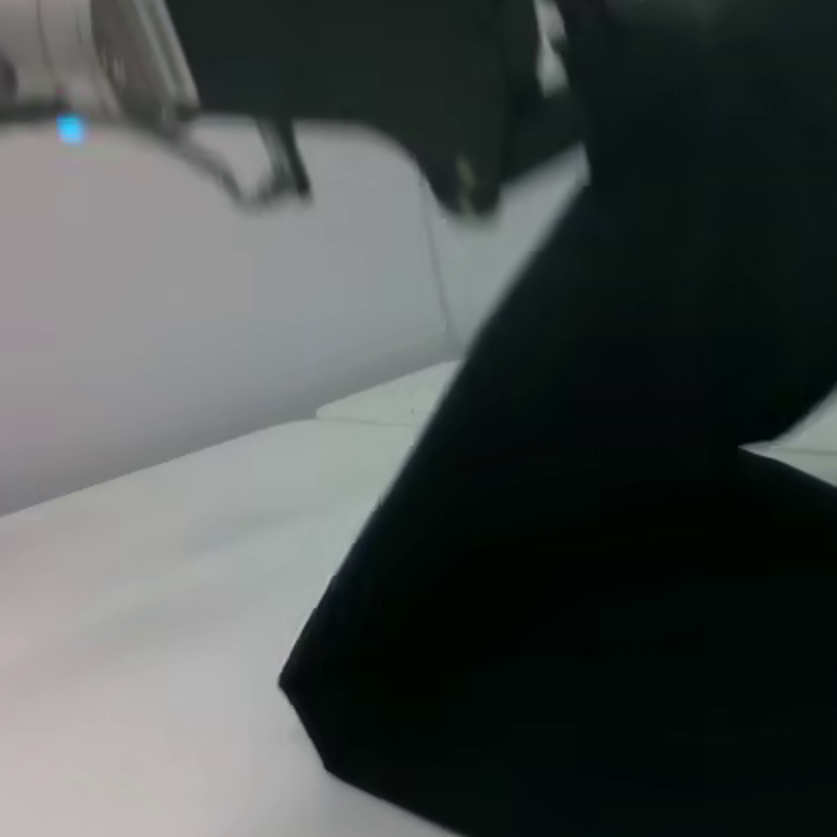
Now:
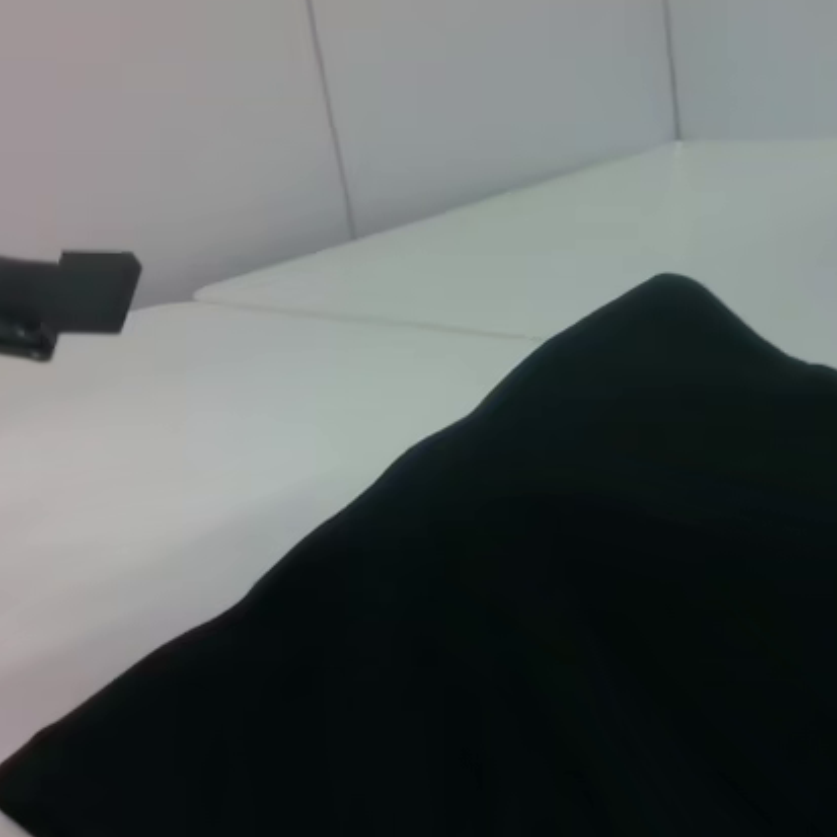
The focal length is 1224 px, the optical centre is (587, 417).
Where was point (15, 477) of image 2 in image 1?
[175, 583]
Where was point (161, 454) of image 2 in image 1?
[305, 559]
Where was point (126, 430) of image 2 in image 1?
[270, 538]
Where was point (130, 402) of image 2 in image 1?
[270, 513]
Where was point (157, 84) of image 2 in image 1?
[278, 222]
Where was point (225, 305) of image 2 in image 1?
[344, 421]
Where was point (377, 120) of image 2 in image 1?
[475, 244]
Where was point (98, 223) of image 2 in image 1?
[226, 351]
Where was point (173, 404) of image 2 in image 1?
[309, 513]
